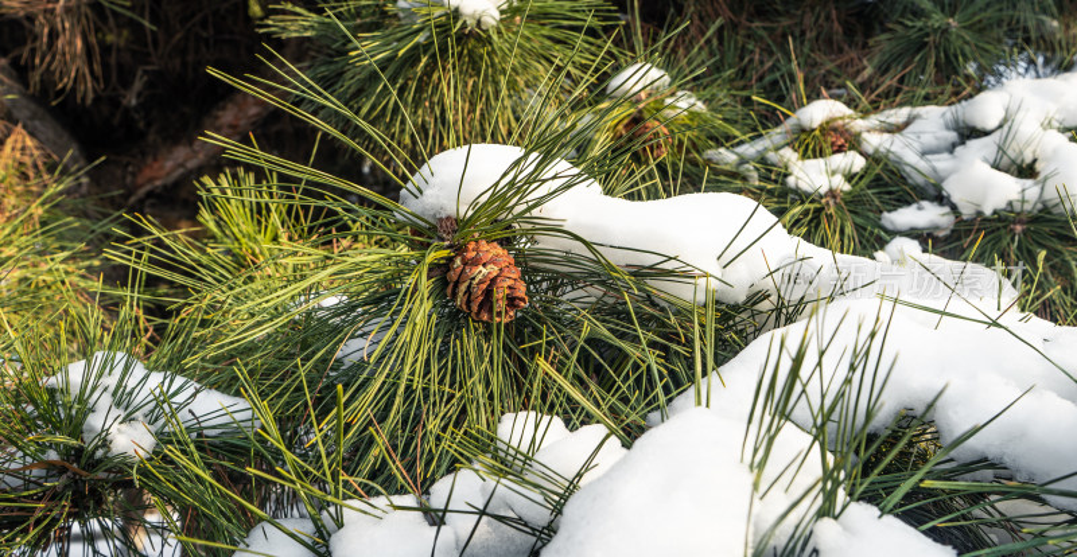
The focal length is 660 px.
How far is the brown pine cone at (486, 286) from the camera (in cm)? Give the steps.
Edges: (485, 240), (485, 322)
True span: about 6.6 cm
Span in pixels = 322 - 240 = 82 px
Distance = focal length * true span / span in pixels = 660 * 6.6 / 82 = 53.1 cm
